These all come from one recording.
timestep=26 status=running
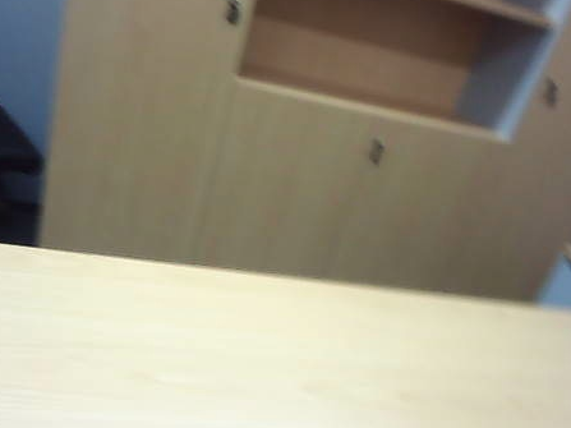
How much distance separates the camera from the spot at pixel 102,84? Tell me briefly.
174 cm from the camera.
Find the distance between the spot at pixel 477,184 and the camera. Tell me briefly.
Estimated at 216 cm.
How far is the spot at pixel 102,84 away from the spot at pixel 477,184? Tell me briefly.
Estimated: 134 cm.
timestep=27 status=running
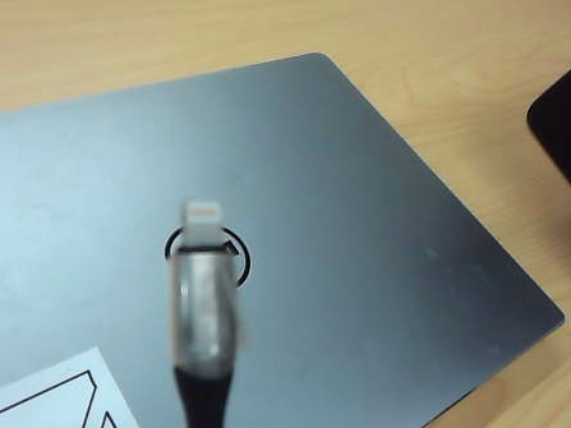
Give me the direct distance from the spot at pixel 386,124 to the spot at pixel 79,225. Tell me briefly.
Best guess: 20 cm.
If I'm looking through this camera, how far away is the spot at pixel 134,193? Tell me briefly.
28 cm.
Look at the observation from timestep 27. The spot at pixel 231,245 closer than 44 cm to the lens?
Yes.
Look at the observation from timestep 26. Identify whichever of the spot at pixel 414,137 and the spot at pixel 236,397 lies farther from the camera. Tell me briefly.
the spot at pixel 414,137
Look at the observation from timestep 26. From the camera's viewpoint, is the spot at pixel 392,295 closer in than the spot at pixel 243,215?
Yes.
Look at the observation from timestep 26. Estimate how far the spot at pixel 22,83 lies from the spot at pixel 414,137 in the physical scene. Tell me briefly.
I'd say 143 cm.
